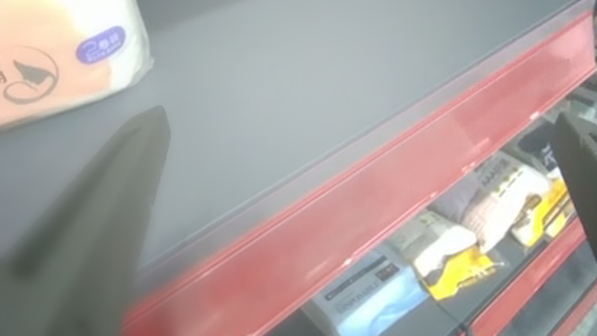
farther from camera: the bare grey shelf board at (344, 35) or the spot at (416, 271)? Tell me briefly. The spot at (416, 271) is further.
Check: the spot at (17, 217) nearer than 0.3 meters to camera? Yes.
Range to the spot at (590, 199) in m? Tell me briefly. Somewhere near 0.107 meters.
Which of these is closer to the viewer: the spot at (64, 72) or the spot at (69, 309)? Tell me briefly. I'd say the spot at (69, 309).
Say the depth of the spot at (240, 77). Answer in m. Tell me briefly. The depth is 0.254 meters.
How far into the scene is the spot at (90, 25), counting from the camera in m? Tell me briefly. It's about 0.222 meters away.
